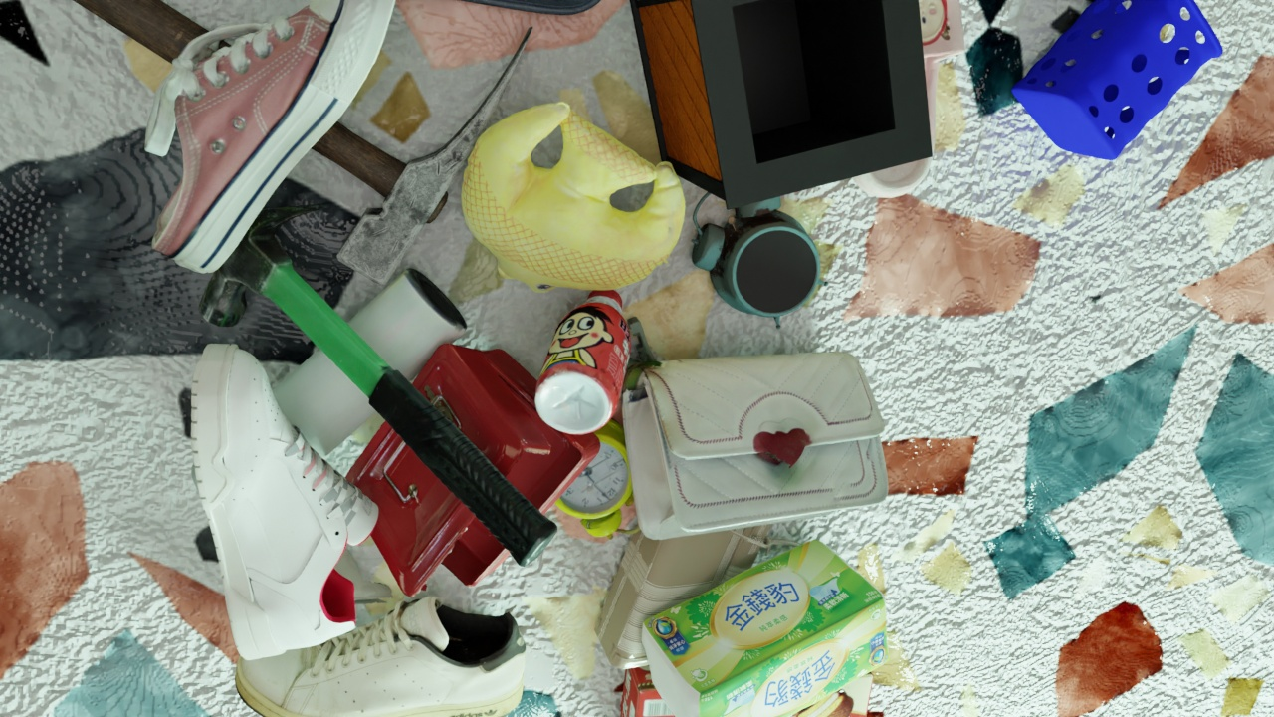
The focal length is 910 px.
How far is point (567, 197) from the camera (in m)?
0.652
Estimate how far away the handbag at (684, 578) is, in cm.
84.7
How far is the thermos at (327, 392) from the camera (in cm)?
70.2
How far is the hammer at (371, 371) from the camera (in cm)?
62.3
